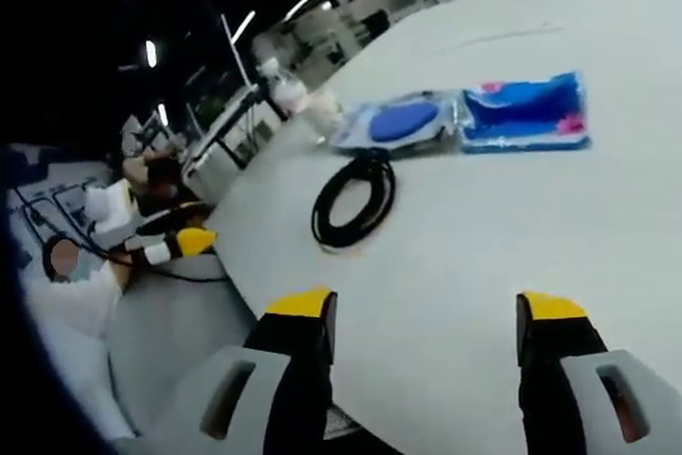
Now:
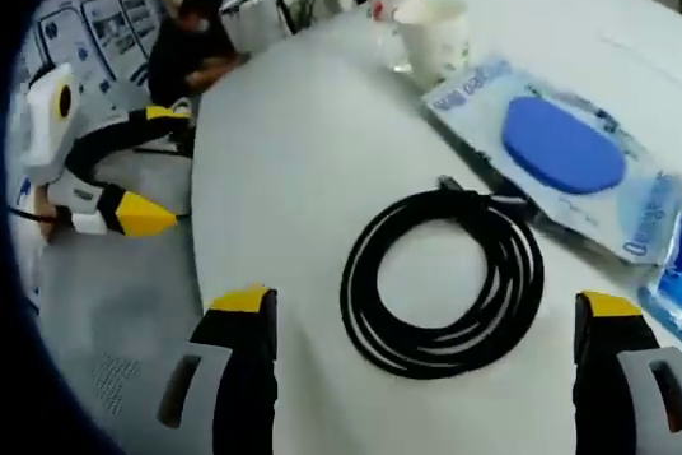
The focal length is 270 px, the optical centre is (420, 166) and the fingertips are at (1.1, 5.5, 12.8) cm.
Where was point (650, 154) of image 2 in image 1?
[456, 90]
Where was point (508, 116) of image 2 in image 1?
[370, 126]
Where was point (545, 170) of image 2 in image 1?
[391, 134]
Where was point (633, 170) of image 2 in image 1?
[444, 104]
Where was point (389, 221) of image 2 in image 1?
[327, 189]
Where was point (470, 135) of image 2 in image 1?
[354, 144]
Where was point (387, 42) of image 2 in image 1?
[306, 130]
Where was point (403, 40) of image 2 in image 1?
[307, 120]
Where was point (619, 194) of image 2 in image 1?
[435, 119]
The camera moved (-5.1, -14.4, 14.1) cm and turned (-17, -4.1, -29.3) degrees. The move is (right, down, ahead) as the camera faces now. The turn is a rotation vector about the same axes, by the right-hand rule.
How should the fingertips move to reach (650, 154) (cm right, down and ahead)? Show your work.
Same point in image 1: (456, 90)
Lens distortion: noticeable, but triangulation still works here
Corrected for the turn = (456, 90) rotated by (17, 4.1, 29.3) degrees = (541, 33)
Disparity in y = 33 - 154 = -121 px
Pixels from centre = 33 - 166 = -133 px
Depth = (focal length × move down - pixels from centre × move ahead) / disparity = (270 × (-14.4) - (-133) × 14.1) / (-121) = (-3888 - (-1875.3)) / (-121) = -2012.7 / (-121) = 16.6 cm
Right of the camera ≈ 19.4 cm
Down from the camera ≈ -1.0 cm
From the fingertips = (right, down, depth) - fingertips = (19.4, -1.0, 16.6) - (1.1, 5.5, 12.8) = (18.3, -6.5, 3.8) cm
Between the fingers? no
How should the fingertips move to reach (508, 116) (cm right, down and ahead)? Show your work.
Same point in image 1: (370, 126)
Lens distortion: small
Corrected for the turn = (370, 126) rotated by (17, 4.1, 29.3) degrees = (435, 25)
Disparity in y = 25 - 116 = -91 px
Pixels from centre = 25 - 166 = -141 px
Depth = (focal length × move down - pixels from centre × move ahead) / disparity = (270 × (-14.4) - (-141) × 14.1) / (-91) = (-3888 - (-1988.1)) / (-91) = -1899.9 / (-91) = 20.9 cm
Right of the camera ≈ 7.1 cm
Down from the camera ≈ -4.1 cm
From the fingertips = (right, down, depth) - fingertips = (7.1, -4.1, 20.9) - (1.1, 5.5, 12.8) = (6.0, -9.6, 8.1) cm
Between the fingers? no
